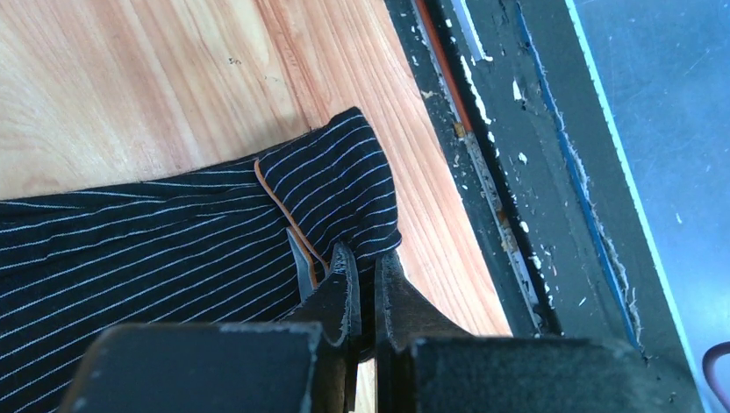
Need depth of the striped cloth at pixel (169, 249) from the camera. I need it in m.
Depth: 0.14 m.
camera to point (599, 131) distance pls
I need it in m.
It's 0.27 m away.
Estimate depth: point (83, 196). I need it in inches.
It's roughly 5 in from the lens.
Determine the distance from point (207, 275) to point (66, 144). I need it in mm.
It comes to 65 mm.
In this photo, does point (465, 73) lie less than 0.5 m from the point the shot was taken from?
Yep.
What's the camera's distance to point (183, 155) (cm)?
About 15 cm.
